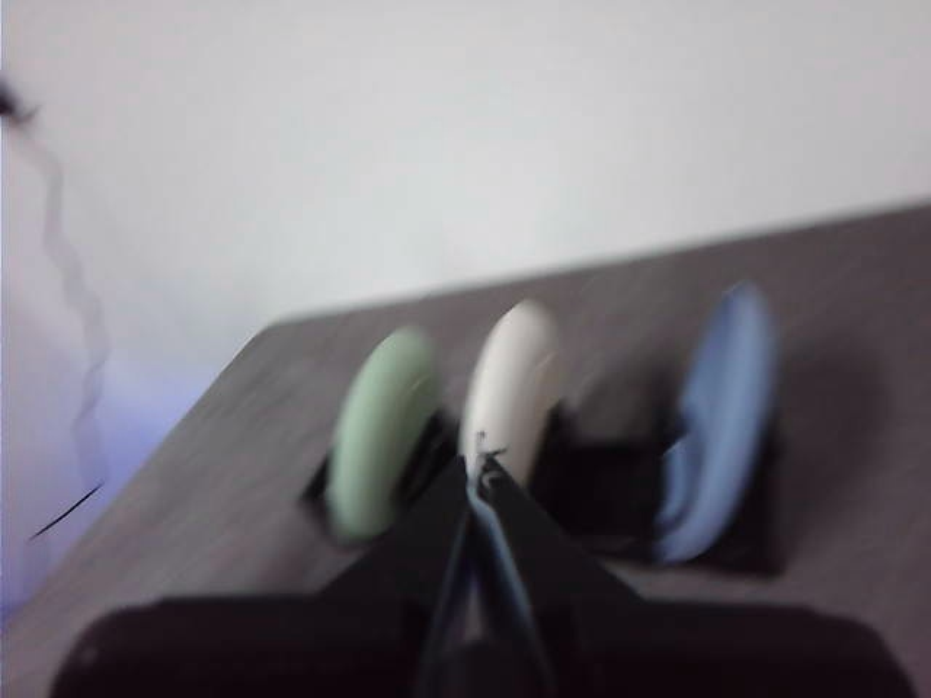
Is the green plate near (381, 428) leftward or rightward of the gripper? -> left
